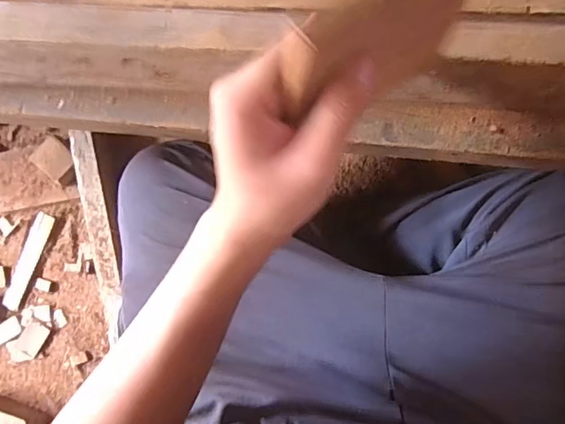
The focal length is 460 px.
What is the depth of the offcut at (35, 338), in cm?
72.9
